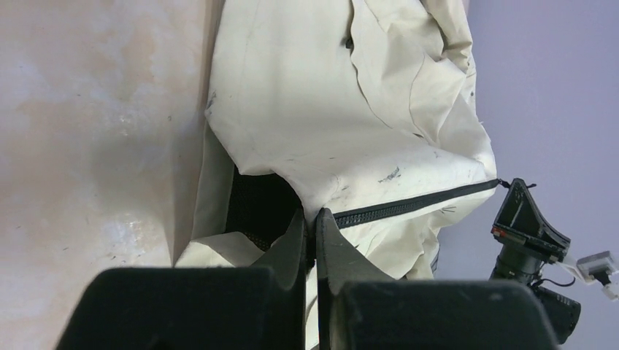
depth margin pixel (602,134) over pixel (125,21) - 19.1in.
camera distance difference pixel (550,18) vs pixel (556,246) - 7.2in.
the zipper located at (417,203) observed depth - 8.9in.
